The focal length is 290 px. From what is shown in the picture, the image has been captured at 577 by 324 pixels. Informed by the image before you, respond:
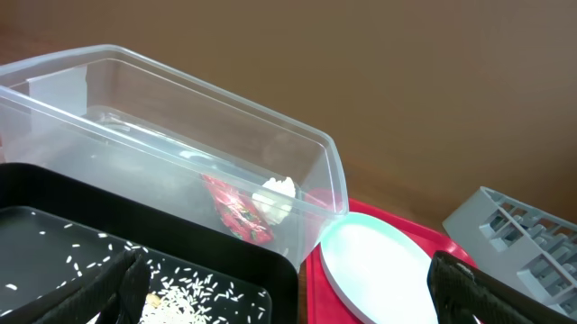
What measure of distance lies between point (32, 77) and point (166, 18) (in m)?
0.32

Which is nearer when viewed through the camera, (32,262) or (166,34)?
(32,262)

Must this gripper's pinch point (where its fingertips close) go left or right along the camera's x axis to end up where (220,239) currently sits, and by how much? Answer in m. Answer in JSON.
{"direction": "left", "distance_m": 0.062}

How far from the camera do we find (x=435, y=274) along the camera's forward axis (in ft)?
0.30

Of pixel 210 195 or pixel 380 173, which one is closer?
pixel 210 195

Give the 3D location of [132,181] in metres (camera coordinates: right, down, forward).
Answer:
(-0.138, 0.016, 0.255)

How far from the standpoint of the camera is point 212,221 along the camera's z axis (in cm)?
27.3

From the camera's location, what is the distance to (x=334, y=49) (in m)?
0.55

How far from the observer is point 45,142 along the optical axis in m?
0.24

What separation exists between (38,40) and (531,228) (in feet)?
3.25

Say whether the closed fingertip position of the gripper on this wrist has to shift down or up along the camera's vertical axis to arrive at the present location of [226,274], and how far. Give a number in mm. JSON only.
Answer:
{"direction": "down", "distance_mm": 74}

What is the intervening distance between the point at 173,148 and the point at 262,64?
25.2 cm

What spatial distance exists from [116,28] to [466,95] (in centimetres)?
68.5

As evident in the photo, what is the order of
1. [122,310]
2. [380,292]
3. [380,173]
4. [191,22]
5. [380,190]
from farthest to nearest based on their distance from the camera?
[380,173]
[380,190]
[191,22]
[380,292]
[122,310]

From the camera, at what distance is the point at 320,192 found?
0.34 meters

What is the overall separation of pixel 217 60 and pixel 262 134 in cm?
23.3

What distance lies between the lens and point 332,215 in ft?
0.83

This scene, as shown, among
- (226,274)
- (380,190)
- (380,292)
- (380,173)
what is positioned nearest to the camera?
(226,274)

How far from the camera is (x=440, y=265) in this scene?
0.09m

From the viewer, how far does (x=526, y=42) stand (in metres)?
0.54

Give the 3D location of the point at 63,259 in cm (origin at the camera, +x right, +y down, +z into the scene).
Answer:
(-18.1, 7.7, 23.1)

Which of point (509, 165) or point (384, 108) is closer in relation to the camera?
point (384, 108)

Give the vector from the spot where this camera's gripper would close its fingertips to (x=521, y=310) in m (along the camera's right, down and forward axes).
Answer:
(0.048, -0.004, -0.037)

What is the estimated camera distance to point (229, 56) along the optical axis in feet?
1.81

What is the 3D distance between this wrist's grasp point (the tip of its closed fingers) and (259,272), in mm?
200

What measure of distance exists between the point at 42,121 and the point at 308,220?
22.7 cm

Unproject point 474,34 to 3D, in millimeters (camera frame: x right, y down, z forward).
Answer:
(340, -236, 532)
